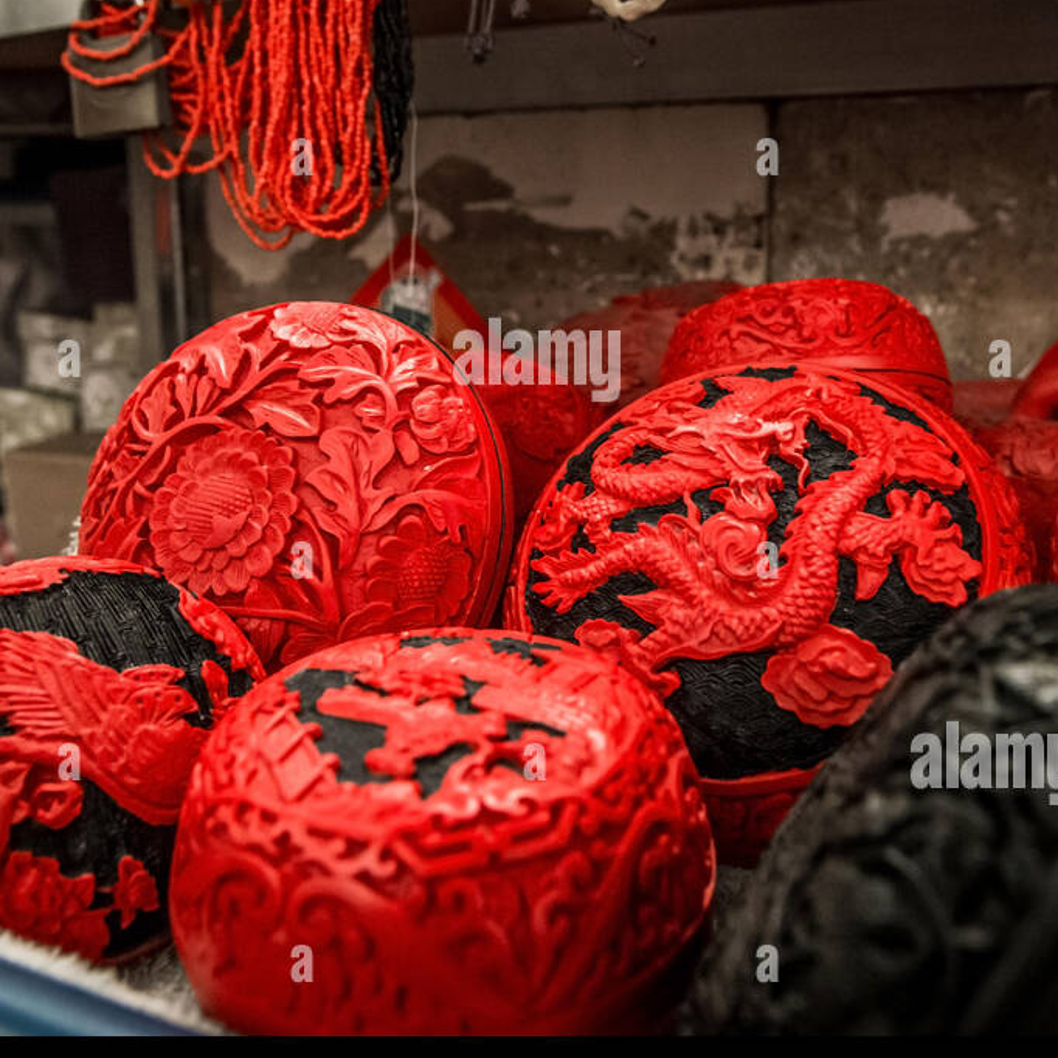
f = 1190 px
(1) how wide the carved red box with floral pattern seen at x=442, y=844 is?
Solution: approx. 9.2 centimetres
(2) How far is the cardboard box seen at x=45, y=490 from me, looking through this camera?
Solution: approx. 53.2 centimetres
(3) From the camera, how far is the red braided cord bundle?
Solution: approx. 38.2 centimetres
(4) What's the as-the-crow-flies distance from the red braided cord bundle seen at x=292, y=2 to the cardboard box seen at x=45, y=490?
Solution: approx. 26.2 centimetres
